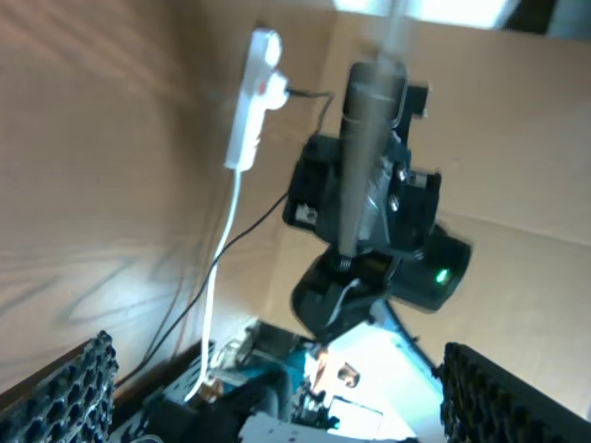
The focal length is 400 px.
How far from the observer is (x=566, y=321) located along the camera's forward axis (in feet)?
2.861

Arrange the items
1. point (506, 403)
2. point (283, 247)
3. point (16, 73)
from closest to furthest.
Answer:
point (506, 403) < point (16, 73) < point (283, 247)

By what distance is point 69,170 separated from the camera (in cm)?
33.3

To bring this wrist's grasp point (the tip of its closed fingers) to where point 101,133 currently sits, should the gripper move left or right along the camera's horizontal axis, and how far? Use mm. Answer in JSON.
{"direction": "left", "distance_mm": 172}

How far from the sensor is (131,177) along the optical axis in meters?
0.413

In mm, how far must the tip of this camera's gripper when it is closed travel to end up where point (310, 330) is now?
290

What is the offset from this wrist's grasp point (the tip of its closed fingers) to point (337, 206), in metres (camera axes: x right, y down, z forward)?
(0.027, -0.043, 0.142)

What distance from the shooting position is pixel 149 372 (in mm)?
567

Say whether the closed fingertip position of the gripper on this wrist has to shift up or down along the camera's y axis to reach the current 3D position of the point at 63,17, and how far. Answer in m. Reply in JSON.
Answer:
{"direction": "up", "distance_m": 0.184}

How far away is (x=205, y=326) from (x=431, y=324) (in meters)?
0.546

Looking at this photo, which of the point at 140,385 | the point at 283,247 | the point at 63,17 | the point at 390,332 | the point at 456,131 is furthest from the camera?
the point at 283,247

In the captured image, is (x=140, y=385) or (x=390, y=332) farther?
(x=140, y=385)

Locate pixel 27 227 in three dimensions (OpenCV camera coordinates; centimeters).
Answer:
(-21.0, 0.4, 30.8)

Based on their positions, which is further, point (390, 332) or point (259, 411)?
point (259, 411)

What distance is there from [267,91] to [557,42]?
0.679 metres

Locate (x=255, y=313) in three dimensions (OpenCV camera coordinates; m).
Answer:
(-0.103, 0.235, 1.024)

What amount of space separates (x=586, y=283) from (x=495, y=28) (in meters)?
0.584

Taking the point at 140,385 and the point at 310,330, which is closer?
the point at 310,330

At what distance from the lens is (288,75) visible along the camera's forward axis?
0.780 metres

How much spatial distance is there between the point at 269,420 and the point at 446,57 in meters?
0.834

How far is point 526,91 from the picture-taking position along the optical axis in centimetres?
86.5

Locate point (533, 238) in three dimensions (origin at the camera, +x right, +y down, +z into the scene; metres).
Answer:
(0.522, 0.036, 0.880)

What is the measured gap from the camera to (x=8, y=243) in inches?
11.66

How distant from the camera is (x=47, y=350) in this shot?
1.198ft

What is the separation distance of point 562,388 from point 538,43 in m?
0.751

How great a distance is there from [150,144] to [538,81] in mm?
828

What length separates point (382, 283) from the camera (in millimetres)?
356
